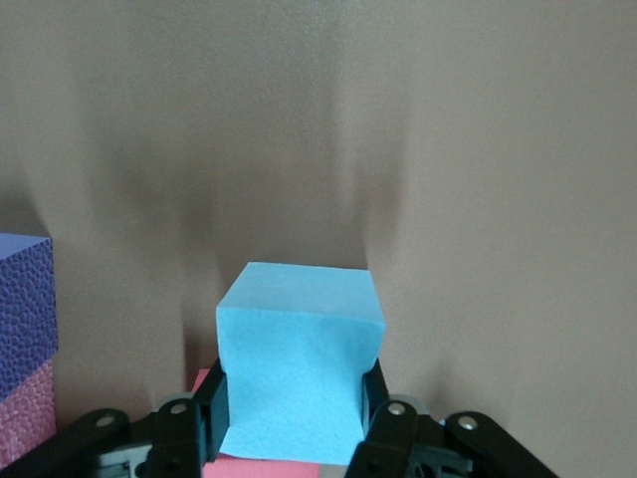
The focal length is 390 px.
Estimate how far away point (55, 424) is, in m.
0.204
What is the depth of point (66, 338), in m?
0.192
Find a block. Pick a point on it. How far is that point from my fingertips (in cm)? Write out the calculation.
Where the fingertips would meet: pixel (297, 389), depth ≈ 16.4 cm
Block: pixel (302, 328), depth ≈ 13.2 cm
Forward = object depth - fingertip depth = 13.2 - 16.4 = -3.2 cm
Right of the fingertips ≈ 0.4 cm
Down from the fingertips ≈ -3.3 cm
Straight-line distance = √(forward² + right² + down²) = √((-3.2)² + 0.4² + (-3.3)²) = 4.6 cm
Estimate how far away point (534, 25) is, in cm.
16.8
